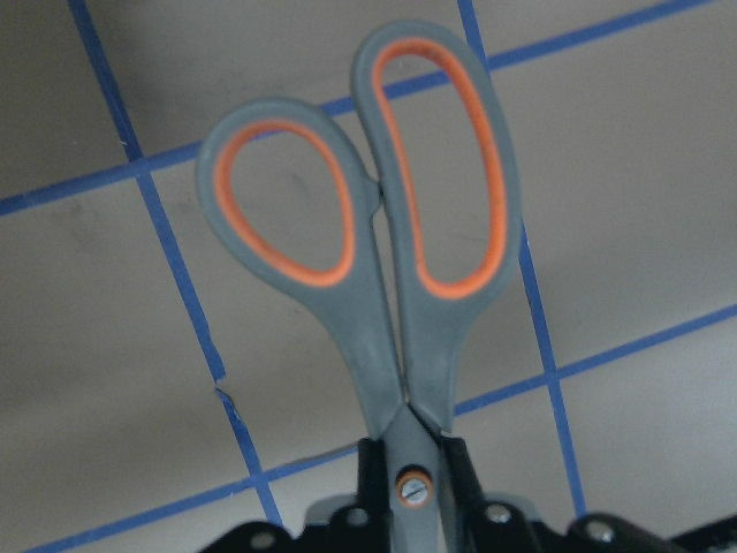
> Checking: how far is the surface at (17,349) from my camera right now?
About 35.8 cm.
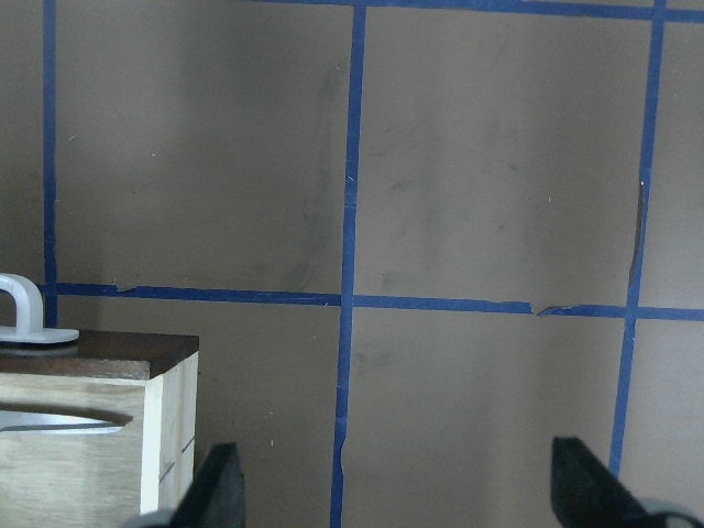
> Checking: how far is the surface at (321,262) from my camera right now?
About 41.8 cm.
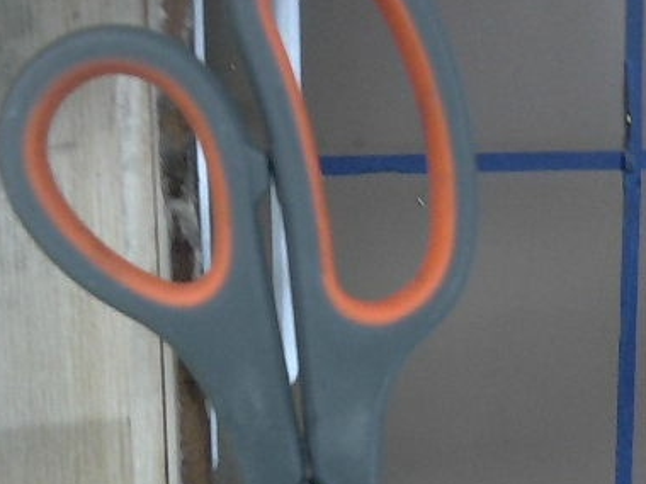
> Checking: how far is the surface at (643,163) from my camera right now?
About 43.4 cm.
